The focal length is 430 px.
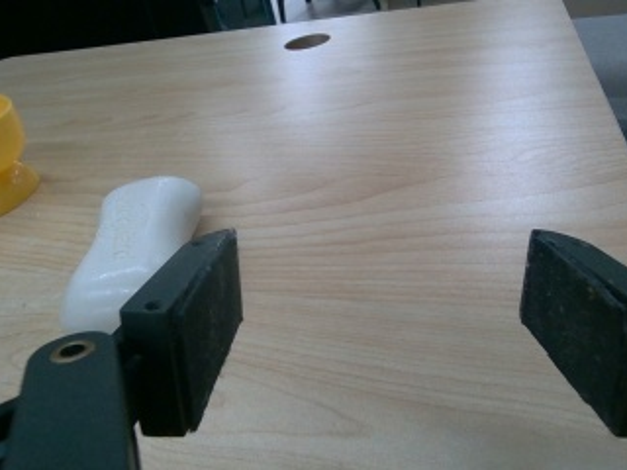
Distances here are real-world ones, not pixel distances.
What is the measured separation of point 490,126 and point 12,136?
0.289m

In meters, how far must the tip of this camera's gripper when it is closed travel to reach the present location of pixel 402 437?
0.055

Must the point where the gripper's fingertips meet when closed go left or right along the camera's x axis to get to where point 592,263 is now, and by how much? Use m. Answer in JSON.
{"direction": "right", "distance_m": 0.034}

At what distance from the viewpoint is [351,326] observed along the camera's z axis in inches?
6.17

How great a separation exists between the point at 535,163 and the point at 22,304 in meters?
0.258

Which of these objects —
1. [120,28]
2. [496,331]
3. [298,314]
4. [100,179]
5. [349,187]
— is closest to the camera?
[496,331]

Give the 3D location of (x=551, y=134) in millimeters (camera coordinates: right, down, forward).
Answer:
(129, -55, 220)

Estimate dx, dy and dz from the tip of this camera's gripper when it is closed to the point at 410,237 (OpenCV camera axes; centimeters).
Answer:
(2.5, -0.5, 7.4)

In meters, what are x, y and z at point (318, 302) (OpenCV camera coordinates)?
(0.002, 0.027, 0.169)

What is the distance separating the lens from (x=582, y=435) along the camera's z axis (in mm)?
110

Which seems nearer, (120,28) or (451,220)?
(451,220)

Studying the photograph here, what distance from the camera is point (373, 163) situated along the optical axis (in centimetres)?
23.8

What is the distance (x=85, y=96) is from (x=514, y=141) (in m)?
0.432

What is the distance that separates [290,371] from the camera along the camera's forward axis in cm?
14.9

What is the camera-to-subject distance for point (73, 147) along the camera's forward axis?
35.6 centimetres

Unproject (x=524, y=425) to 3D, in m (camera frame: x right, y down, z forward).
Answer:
(0.060, 0.054, 0.116)

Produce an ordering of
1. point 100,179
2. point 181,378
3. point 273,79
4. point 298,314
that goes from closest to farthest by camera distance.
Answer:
point 181,378 < point 298,314 < point 100,179 < point 273,79

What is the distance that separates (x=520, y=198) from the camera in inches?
7.41

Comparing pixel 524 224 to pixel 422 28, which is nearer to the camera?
pixel 524 224

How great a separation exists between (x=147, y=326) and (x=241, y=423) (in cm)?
8.4

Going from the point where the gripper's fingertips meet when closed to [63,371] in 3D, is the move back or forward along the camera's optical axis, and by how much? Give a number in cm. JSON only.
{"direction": "back", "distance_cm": 5.0}

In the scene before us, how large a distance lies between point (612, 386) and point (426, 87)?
0.270 metres

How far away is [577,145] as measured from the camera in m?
0.207

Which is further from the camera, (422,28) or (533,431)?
(422,28)

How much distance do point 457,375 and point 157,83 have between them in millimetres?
425

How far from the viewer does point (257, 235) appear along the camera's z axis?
21.1cm

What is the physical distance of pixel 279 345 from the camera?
0.519 ft
